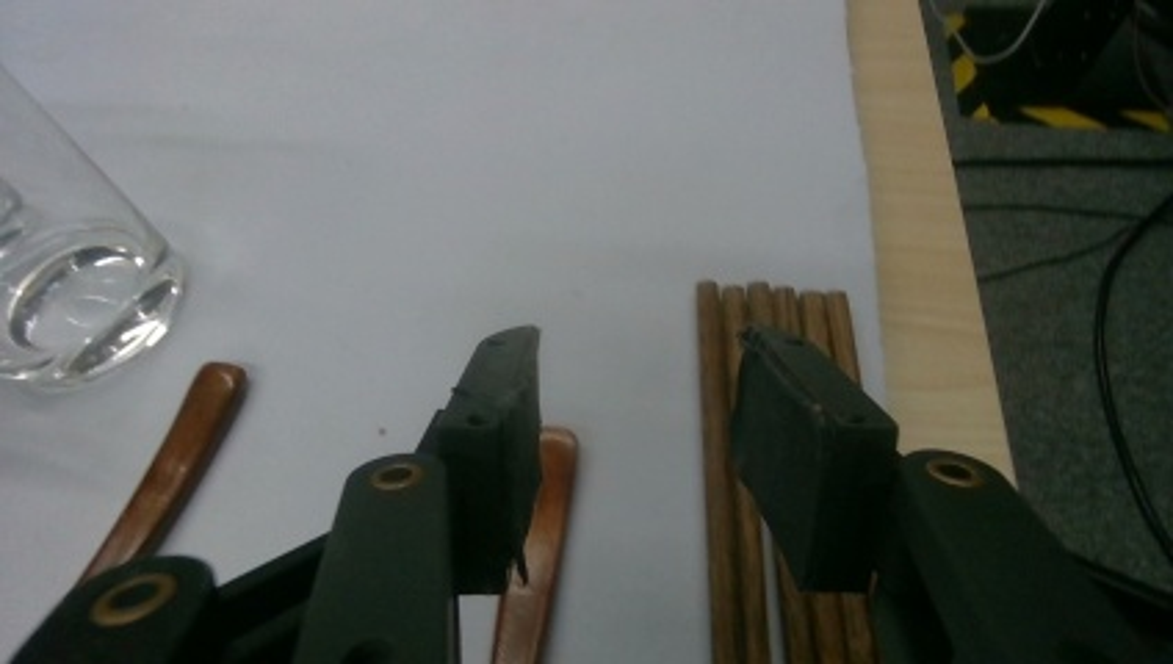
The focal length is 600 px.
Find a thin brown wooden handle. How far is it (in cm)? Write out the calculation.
Location: (214, 397)
Edges: (150, 467), (191, 491)
Span in pixels = √((191 - 150)² + (491 - 467)²) = 48 px
Real span ≈ 1.4 cm
Distance from the camera = focal length · real span / span in pixels = 600 · 1.4 / 48 = 17.5 cm
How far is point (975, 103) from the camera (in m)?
1.148
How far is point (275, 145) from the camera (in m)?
0.248
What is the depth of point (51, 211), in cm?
18.3
